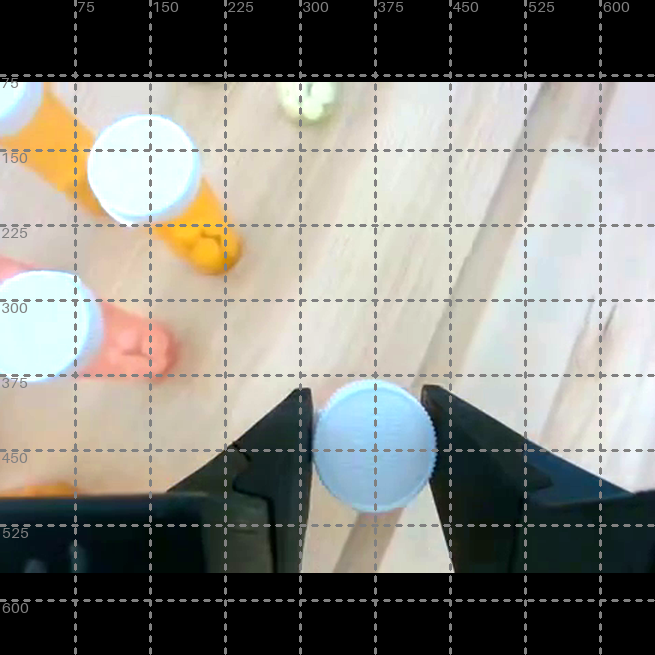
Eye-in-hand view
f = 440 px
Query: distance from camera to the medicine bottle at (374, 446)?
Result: 9.0 centimetres
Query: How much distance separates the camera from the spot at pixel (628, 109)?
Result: 22.2 centimetres
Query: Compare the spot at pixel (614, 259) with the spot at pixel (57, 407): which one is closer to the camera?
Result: the spot at pixel (57, 407)
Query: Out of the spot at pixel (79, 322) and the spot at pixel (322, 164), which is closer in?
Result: the spot at pixel (79, 322)
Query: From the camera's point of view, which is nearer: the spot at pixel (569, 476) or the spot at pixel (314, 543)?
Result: the spot at pixel (569, 476)
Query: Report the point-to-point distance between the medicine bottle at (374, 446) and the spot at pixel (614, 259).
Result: 18.4 centimetres
